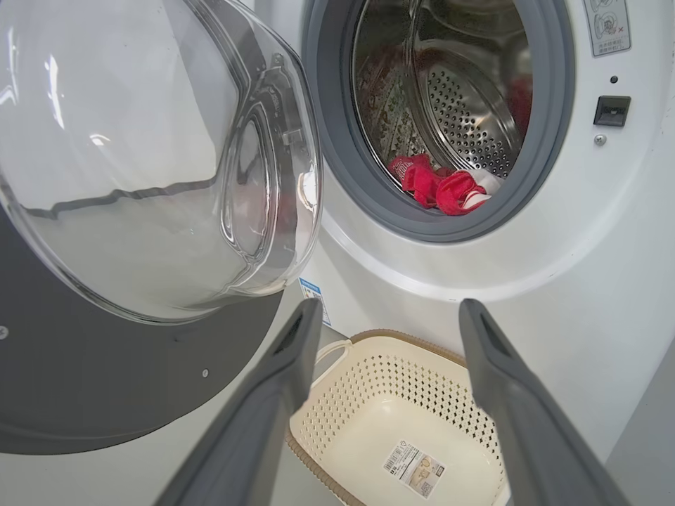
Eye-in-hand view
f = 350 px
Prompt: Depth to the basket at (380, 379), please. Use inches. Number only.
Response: 22.4

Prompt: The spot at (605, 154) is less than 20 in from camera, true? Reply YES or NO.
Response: YES

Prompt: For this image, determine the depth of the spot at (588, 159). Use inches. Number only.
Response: 10.5

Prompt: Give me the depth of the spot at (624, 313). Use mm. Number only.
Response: 279

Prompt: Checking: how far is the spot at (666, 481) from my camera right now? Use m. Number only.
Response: 0.378

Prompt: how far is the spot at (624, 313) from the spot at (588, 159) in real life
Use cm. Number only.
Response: 14.4

